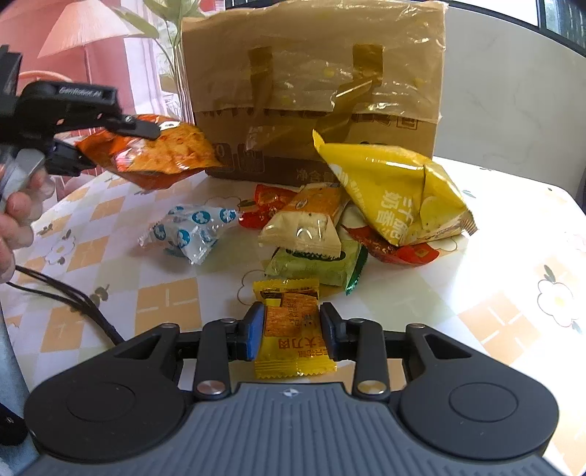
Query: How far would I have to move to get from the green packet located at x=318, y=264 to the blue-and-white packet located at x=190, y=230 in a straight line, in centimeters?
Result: 11.3 centimeters
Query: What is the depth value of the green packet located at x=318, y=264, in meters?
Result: 0.189 meters
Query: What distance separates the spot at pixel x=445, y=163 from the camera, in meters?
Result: 0.382 meters
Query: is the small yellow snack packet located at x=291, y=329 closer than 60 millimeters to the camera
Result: no
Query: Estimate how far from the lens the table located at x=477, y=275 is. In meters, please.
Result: 0.189 meters
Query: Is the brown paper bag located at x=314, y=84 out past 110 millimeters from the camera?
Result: yes
